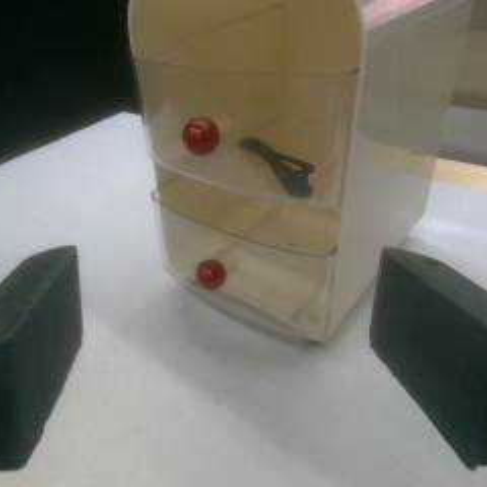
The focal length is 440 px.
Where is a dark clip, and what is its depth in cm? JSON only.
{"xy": [279, 161], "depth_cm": 19.5}
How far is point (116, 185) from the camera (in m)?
0.476
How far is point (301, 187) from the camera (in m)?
0.198
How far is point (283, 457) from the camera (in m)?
0.215
